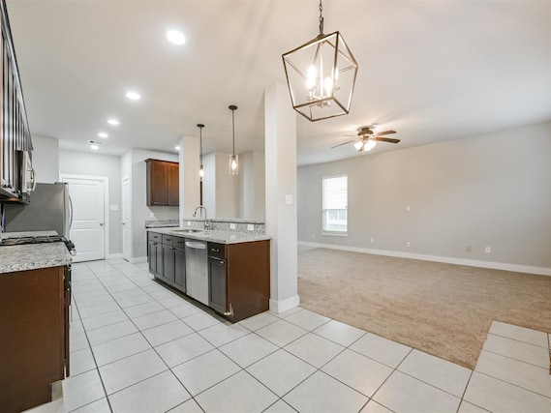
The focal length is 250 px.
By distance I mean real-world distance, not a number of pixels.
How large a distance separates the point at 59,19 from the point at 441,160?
6595 millimetres

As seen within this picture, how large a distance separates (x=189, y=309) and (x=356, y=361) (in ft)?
6.87

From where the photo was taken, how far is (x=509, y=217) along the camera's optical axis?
188 inches

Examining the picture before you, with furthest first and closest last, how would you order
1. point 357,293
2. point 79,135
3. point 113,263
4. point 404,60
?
point 113,263, point 79,135, point 357,293, point 404,60

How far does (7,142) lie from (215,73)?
193 centimetres

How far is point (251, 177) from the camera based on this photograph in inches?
268

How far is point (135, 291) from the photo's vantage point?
152 inches

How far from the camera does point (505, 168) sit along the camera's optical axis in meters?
4.79

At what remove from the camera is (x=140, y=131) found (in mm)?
4827

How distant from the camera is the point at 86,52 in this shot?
245cm

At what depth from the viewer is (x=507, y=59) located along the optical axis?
254 centimetres

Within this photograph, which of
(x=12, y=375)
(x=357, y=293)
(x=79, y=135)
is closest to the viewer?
(x=12, y=375)

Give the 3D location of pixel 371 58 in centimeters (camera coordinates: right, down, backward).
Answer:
(100, -154, -257)

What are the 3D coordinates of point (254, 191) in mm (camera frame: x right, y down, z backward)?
(-575, -419, -6721)

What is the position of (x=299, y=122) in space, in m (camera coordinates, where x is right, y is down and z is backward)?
(0.44, -1.53, -4.50)

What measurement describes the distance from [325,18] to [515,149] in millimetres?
4994

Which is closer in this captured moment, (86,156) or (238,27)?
(238,27)

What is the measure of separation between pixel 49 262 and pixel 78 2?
188 centimetres

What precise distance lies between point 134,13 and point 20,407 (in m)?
2.73

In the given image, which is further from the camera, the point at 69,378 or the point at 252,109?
the point at 252,109

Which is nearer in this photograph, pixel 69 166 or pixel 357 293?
pixel 357 293

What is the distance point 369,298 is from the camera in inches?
135

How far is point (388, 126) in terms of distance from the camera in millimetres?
4666
